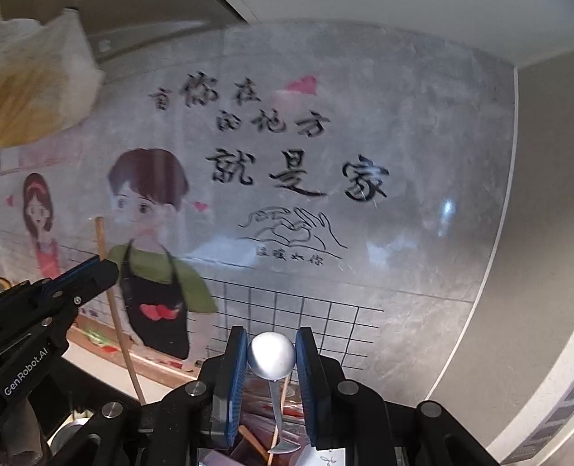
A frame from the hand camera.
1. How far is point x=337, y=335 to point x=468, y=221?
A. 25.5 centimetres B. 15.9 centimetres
A. 25.5 centimetres
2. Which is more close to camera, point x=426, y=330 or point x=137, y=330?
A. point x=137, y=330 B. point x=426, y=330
B. point x=426, y=330
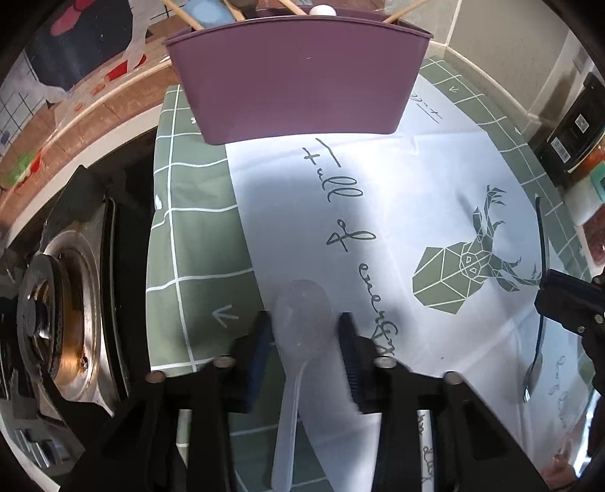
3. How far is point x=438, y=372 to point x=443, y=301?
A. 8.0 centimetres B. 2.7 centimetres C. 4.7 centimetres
C. 4.7 centimetres
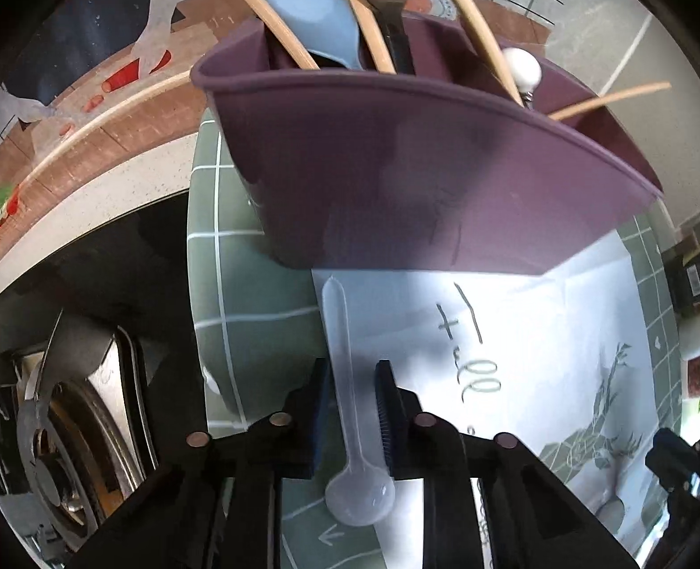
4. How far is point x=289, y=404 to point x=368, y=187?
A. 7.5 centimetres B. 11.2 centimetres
A. 7.5 centimetres
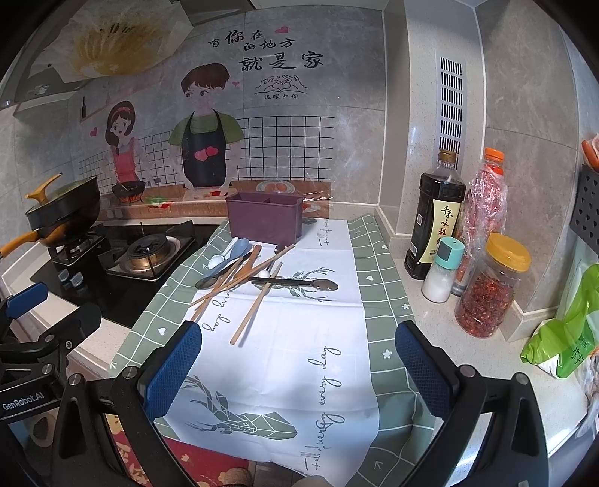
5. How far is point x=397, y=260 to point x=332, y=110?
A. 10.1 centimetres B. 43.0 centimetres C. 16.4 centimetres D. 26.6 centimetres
B. 43.0 centimetres
